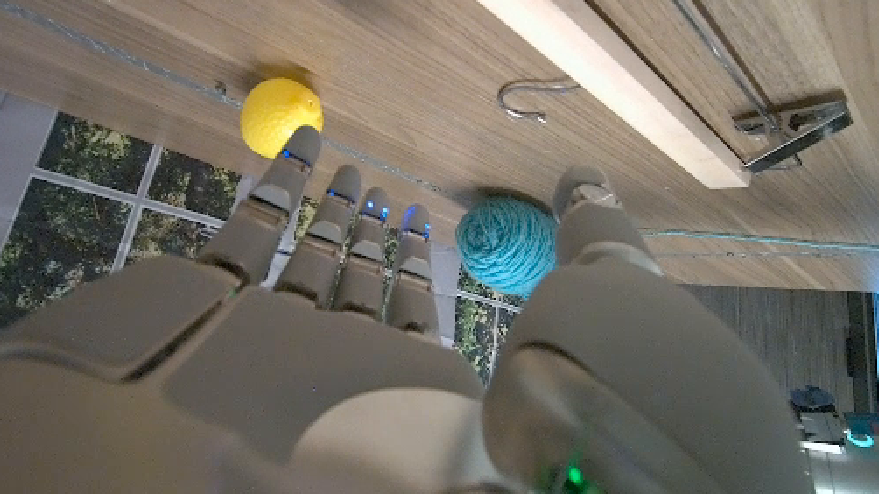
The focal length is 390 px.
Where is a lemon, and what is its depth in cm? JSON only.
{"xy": [282, 107], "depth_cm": 29.3}
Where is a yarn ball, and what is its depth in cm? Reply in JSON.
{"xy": [503, 232], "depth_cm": 43.6}
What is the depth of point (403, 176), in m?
0.489
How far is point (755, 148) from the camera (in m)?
0.288
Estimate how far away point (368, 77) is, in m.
0.296
